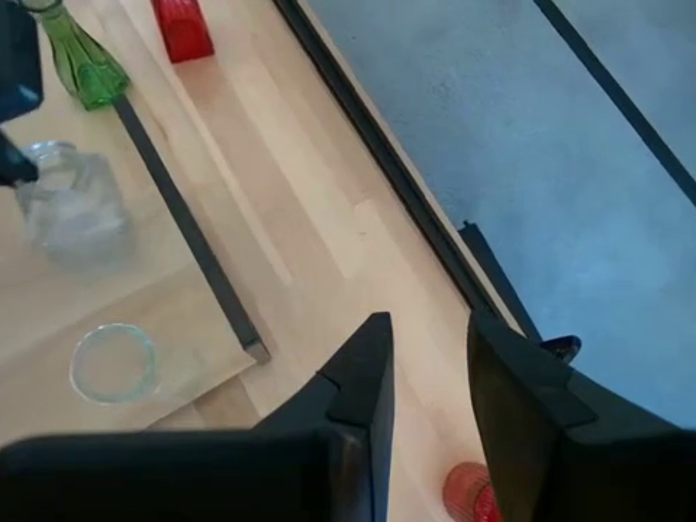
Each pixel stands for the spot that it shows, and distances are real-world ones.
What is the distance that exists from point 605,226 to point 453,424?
130.9 cm

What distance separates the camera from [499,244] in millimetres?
1459

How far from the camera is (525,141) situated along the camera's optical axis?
156.9 cm

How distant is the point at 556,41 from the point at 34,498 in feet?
6.667

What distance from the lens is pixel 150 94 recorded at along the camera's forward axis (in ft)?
1.774

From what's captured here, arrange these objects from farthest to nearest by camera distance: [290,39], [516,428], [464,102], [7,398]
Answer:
[464,102], [290,39], [7,398], [516,428]

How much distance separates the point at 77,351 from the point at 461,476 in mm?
367

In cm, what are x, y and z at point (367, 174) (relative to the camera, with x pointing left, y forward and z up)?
(-2.3, 53.8, 9.9)

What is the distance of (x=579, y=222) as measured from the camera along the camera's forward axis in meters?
1.505

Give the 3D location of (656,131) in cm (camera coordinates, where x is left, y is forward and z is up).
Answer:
(-112.5, 163.5, 47.4)

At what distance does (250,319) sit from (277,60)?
1.031 ft

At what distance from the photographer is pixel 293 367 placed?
472 millimetres

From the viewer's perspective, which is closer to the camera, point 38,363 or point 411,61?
point 38,363

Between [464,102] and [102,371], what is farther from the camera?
[464,102]

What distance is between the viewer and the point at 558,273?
1.449m

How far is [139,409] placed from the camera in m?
0.412

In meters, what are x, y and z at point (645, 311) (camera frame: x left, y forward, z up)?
(-0.955, 1.442, -0.160)

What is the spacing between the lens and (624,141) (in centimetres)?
161.1

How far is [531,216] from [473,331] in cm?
152.0

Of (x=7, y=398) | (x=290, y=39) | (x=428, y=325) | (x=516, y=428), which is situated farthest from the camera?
(x=290, y=39)

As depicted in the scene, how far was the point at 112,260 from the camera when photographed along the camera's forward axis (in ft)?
1.452

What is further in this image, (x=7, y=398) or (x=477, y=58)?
(x=477, y=58)

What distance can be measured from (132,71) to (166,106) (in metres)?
0.060
